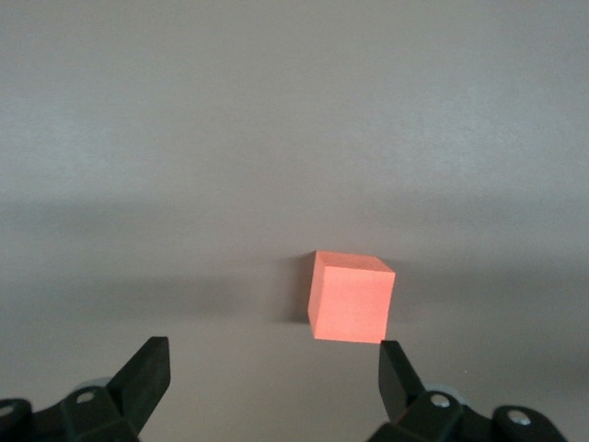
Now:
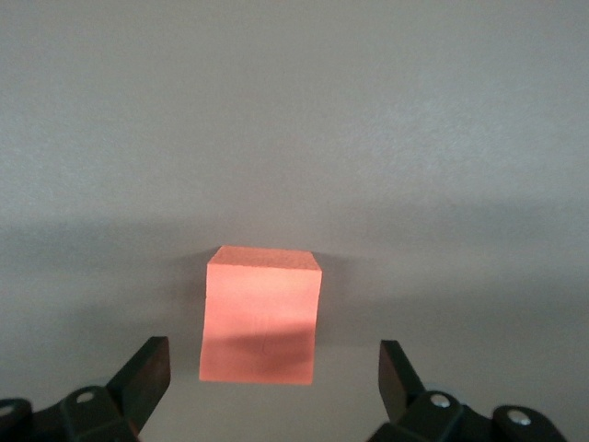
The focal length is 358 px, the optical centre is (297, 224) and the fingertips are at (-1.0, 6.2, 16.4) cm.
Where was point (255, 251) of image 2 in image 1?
[341, 256]
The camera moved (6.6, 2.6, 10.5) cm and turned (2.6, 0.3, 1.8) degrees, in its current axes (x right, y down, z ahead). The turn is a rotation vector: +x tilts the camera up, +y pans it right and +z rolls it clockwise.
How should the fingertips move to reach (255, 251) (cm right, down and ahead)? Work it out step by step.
Same point in image 1: (341, 256)
Lens distortion: small
Corrected for the turn = (341, 256) rotated by (-2.6, -0.3, -1.8) degrees = (341, 271)
Disparity in x = 341 - 255 = 86 px
Pixels from centre = 341 - 297 = 44 px
Depth = (focal length * move right - pixels from centre * move ahead) / disparity = (358 * 6.6 - 44 * 10.5) / 86 = (2362.8 - 462) / 86 = 1900.8 / 86 = 22.1 cm
Right of the camera = (x - centre x) * depth / focal length = (255 - 297) * 22.1 / 358 = -2.6 cm
Down from the camera = (y - centre y) * depth / focal length = (251 - 224) * 22.1 / 358 = 1.7 cm
Offset = (right, down, depth) - fingertips = (-2.6, 1.7, 22.1) - (-1.0, 6.2, 16.4) = (-1.6, -4.5, 5.7) cm
Would the fingertips close on that exact spot? no
